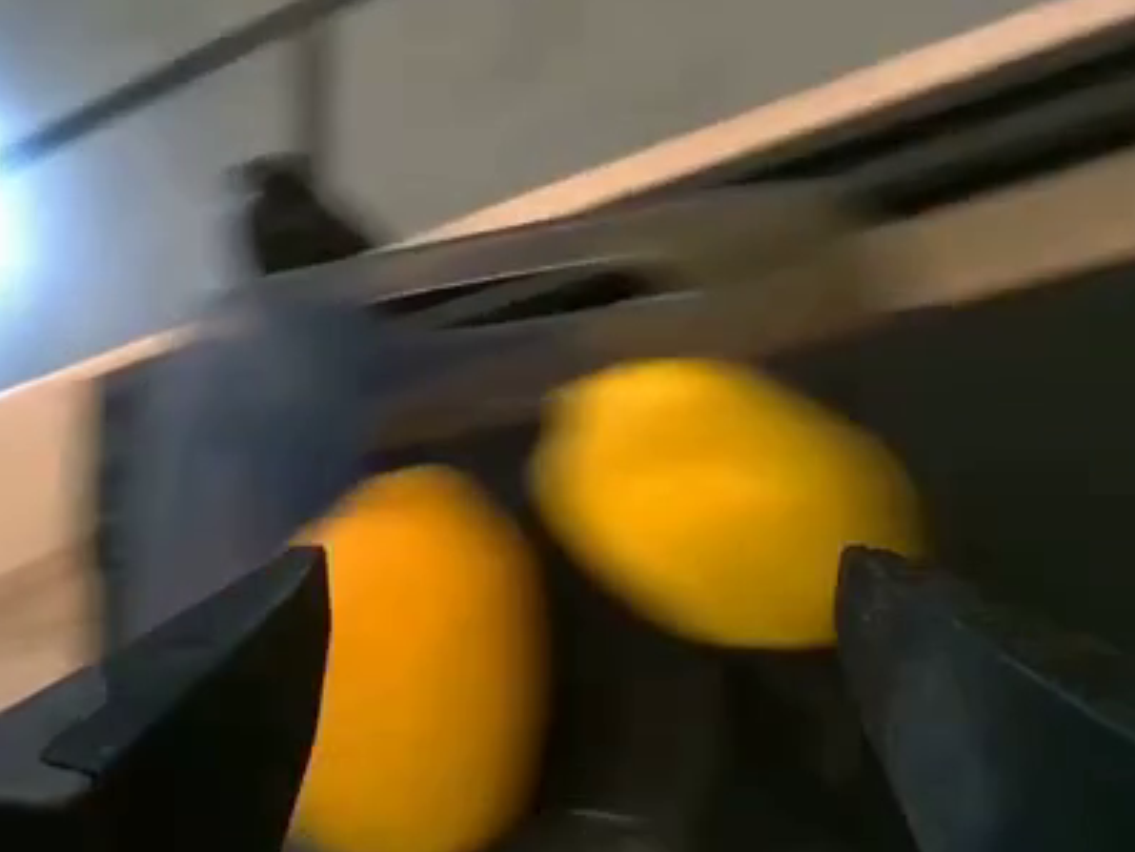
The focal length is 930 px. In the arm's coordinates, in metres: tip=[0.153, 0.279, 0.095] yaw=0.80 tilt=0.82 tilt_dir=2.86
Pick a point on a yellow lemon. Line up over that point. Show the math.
Yellow lemon: at (713, 484)
Going straight down, the gripper lands at: (725, 643)
Error right in the image: about 0.002 m
Error up in the image: about 0.025 m
Image right, in the arm's axes = (cos(yaw), sin(yaw)) = (cos(0.80), sin(0.80)) = (0.697, 0.717)
Image up, in the arm's axes = (-sin(yaw), cos(yaw)) = (-0.717, 0.697)
Move = error right * image right + error up * image up = 0.002 * (0.697, 0.717) + 0.025 * (-0.717, 0.697) = (-0.017, 0.019) m
New position = tip + move = (0.153, 0.279) + (-0.017, 0.019) = (0.136, 0.298) m
Distance to move = sqrt((-0.017)^2 + 0.019^2) = 0.025 m
Lined up already (within 0.02 m)? 0.025 >= 0.02, so no
